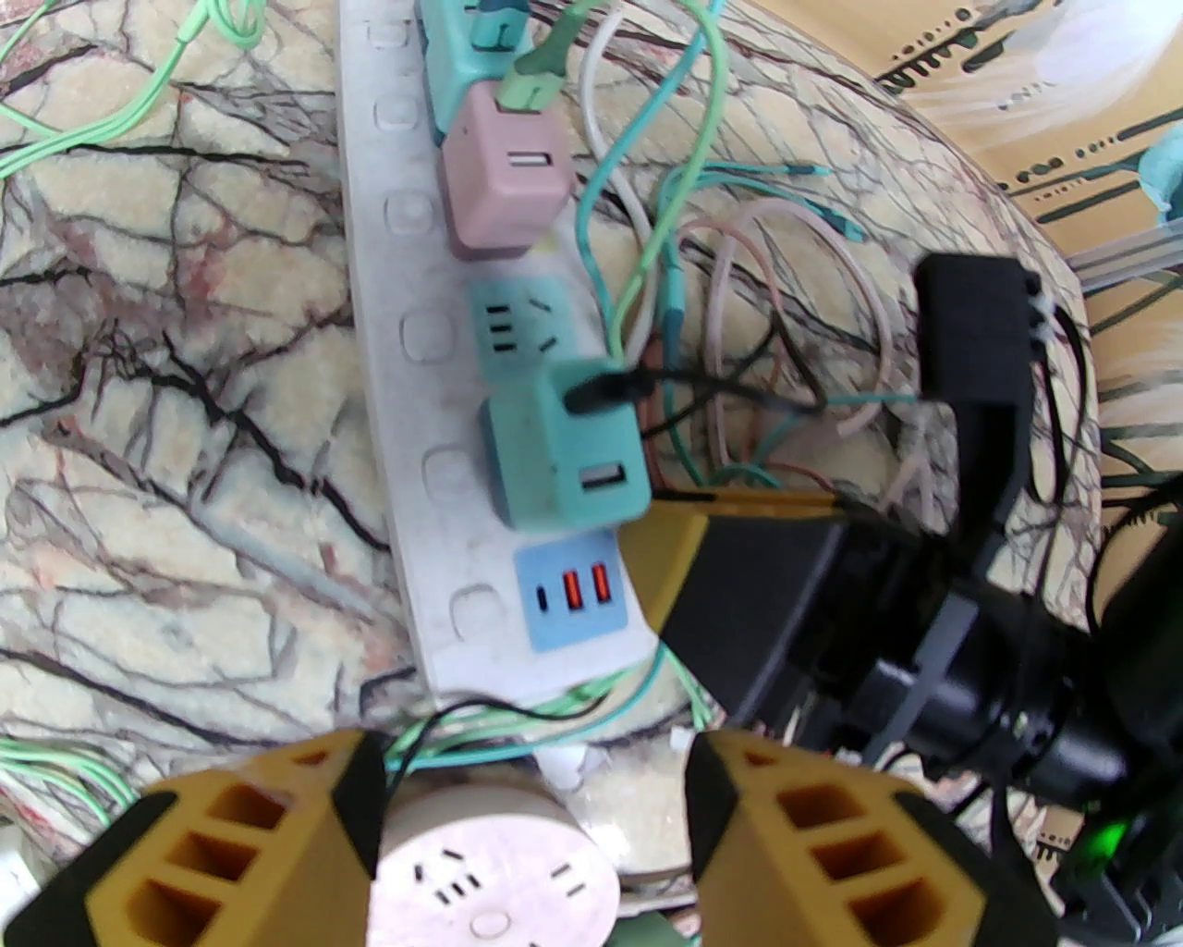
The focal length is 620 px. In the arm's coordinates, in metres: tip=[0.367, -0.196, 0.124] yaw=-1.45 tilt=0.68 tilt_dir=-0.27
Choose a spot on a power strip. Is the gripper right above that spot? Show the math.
Power strip: pixel (386, 276)
Spot straight below the gripper: (419, 653)
Gap right in the picture ~ -0.014 m
Gap up in the picture ~ 0.111 m
Picture right, in the arm's axes = (cos(yaw), sin(yaw)) = (cos(-1.45), sin(-1.45)) = (0.121, -0.993)
Picture up, in the arm's axes = (-sin(yaw), cos(yaw)) = (0.993, 0.121)
Move = gap right * picture right + gap up * picture up = -0.014 * (0.121, -0.993) + 0.111 * (0.993, 0.121) = (0.109, 0.027) m
Target = tip + move = (0.367, -0.196) + (0.109, 0.027) = (0.476, -0.169) m
Distance to move = sqrt(0.109**2 + 0.027**2) = 0.112 m
Lined up (within 0.02 m)? 0.112 >= 0.02, so no
